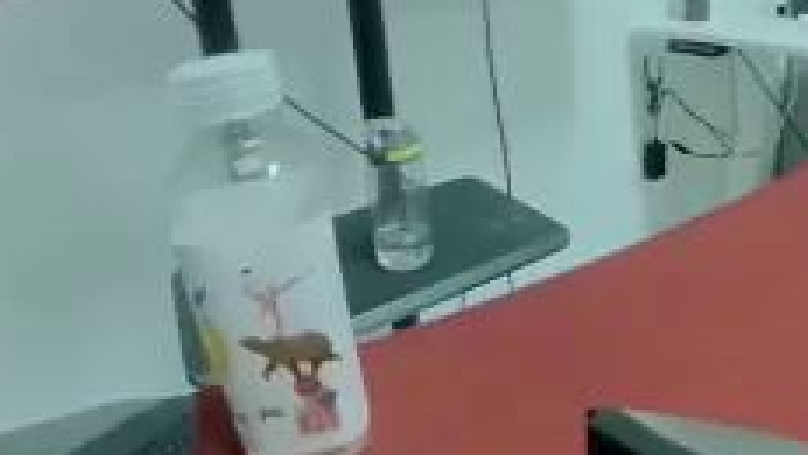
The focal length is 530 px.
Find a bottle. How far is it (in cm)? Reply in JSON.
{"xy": [253, 239], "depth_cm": 20.0}
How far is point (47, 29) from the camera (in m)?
0.797
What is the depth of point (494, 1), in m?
1.072
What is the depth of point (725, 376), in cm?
24.8
